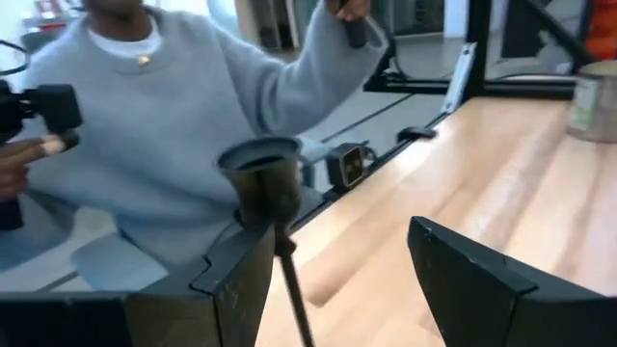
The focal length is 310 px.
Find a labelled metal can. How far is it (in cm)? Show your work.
Pixel: (592, 126)
Edge pixels: (592, 64), (592, 141)
Size in pixels = 141 - 64 = 77 px
Real size ≈ 10.4 cm
Distance = focal length × real size / size in pixels = 310 × 10.4 / 77 = 41.9 cm
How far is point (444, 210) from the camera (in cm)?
34.3
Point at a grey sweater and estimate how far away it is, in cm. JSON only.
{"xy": [213, 95], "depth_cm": 54.0}
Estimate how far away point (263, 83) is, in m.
0.565
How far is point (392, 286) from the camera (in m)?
0.263
